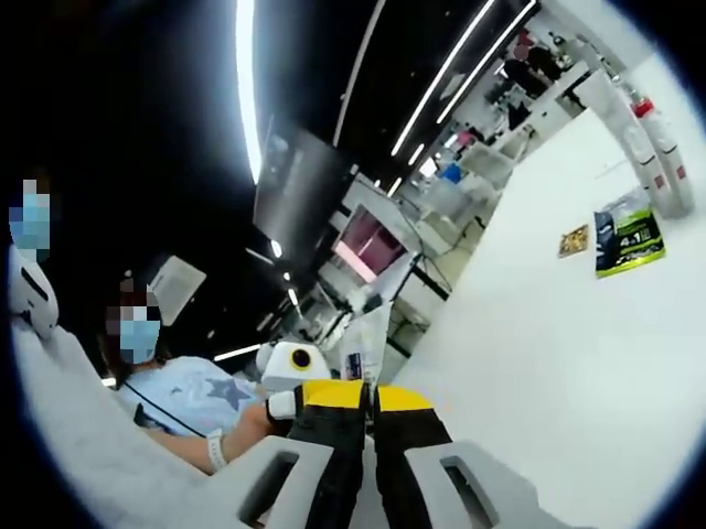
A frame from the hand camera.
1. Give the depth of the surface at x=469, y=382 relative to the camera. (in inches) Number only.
11.8
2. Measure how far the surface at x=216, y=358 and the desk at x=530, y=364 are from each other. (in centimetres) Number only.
589.7
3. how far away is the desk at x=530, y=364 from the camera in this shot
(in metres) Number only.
0.222
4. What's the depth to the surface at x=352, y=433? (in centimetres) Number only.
6.4
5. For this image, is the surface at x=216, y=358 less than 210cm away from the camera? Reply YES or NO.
NO
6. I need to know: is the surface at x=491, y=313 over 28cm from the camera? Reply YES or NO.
YES
